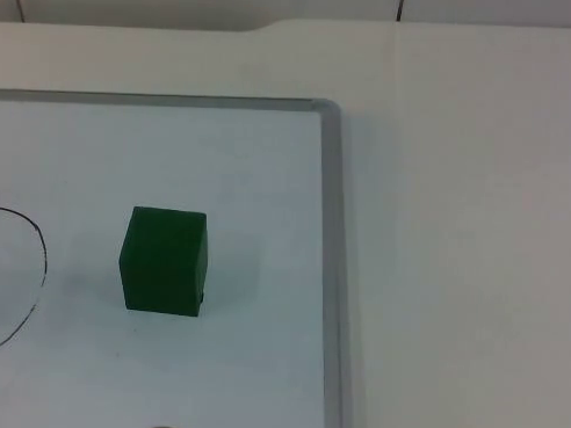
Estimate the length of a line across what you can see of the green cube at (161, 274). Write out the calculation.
Real span ≈ 6.8 cm
Opposite edges: (157, 312), (169, 209)
Apparent span = √((169 − 157)² + (312 − 209)²) = 104 px
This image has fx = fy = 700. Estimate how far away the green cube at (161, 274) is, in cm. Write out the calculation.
Depth = focal length × real span / apparent span = 700 × 6.8 / 104 = 45.8 cm
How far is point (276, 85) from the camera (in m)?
0.643
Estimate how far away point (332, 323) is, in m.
0.466
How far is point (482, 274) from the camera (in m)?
0.491
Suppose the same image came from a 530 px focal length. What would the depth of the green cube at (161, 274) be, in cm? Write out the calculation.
Depth = focal length × real span / apparent span = 530 × 6.8 / 104 = 34.7 cm
